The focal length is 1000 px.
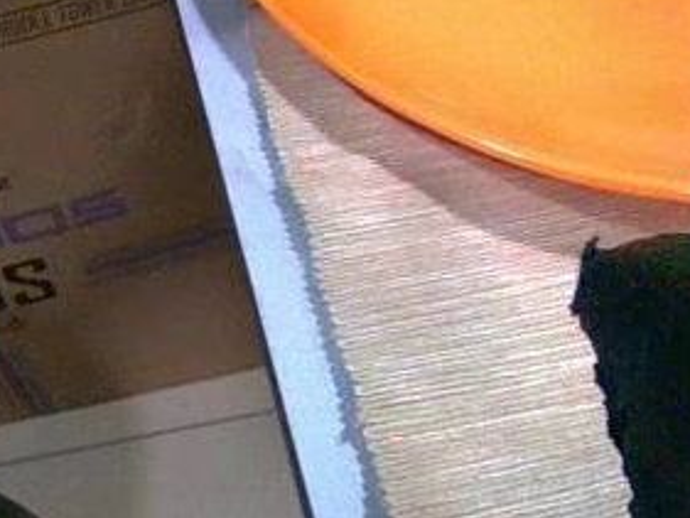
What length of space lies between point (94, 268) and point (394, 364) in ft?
1.976

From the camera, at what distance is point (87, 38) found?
591 millimetres

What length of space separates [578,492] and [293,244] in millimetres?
81

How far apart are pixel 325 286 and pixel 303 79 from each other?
0.063 meters

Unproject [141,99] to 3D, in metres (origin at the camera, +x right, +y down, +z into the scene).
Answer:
(-0.134, -0.105, 0.641)

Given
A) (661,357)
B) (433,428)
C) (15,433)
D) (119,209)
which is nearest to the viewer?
(661,357)

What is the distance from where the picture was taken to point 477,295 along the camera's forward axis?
0.221 m

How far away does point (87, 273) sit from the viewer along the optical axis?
0.781 metres

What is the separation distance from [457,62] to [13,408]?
0.783 meters

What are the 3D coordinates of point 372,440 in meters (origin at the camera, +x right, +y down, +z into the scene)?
(0.005, 0.036, 0.203)

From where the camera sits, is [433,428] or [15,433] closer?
[433,428]

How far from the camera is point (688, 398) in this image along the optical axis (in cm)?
8.6

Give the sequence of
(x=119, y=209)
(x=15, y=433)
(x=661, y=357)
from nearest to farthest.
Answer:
(x=661, y=357) < (x=119, y=209) < (x=15, y=433)

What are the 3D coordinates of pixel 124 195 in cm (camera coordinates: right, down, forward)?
(-16.1, -4.7, 71.3)

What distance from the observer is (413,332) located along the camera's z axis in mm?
216

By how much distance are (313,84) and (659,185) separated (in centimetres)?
8.8

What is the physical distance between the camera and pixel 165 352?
0.899 metres

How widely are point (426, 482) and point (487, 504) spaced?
0.039ft

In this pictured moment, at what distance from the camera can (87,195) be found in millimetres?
704

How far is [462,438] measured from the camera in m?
0.203

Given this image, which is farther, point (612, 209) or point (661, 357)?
point (612, 209)

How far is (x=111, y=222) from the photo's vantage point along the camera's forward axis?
2.415 ft
